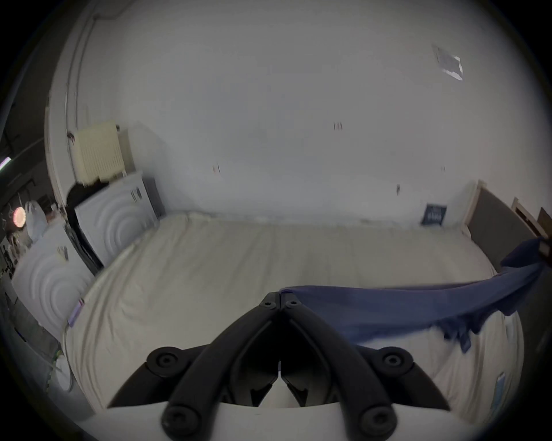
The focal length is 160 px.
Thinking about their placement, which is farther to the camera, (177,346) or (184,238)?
(184,238)

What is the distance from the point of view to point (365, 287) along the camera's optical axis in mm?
364

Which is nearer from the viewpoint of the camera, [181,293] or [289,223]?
[181,293]

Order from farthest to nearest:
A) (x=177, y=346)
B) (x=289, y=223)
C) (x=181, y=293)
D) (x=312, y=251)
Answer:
(x=289, y=223), (x=312, y=251), (x=181, y=293), (x=177, y=346)

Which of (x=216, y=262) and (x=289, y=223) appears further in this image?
(x=289, y=223)

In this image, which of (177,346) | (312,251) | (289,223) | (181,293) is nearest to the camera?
(177,346)

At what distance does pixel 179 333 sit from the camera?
0.282 meters

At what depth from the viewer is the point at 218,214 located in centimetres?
68.4

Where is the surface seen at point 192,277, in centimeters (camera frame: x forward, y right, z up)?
(41.9, -24.4, -16.3)

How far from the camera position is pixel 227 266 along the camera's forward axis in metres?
0.451

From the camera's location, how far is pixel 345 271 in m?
0.415

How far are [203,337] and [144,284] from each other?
28.3cm

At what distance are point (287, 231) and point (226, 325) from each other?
0.361 meters

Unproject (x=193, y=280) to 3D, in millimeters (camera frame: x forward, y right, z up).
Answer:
(411, -235, -169)

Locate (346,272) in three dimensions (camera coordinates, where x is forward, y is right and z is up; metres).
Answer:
(0.413, 0.194, -0.142)

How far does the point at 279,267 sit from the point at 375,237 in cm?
35.7

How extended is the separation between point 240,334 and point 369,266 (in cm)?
46.7

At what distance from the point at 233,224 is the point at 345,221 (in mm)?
436

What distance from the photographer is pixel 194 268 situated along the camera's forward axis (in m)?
0.446

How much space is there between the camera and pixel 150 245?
1.735 feet

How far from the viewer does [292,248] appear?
1.655 feet

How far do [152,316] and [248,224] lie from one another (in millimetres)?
456

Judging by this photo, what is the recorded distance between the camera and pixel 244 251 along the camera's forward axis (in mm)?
501
